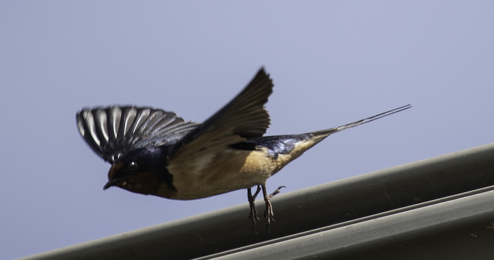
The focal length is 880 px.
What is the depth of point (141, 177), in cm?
45.9
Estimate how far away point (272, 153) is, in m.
0.494
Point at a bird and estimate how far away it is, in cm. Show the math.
Location: (199, 147)
Edge pixels: (93, 150), (410, 106)
Size in the image = √((410 − 93)² + (150 − 106)²) = 320 px
Real size ≈ 17.0 cm
Depth = focal length × real size / size in the image = 880 × 17.0 / 320 = 46.8 cm
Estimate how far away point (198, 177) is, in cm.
45.7
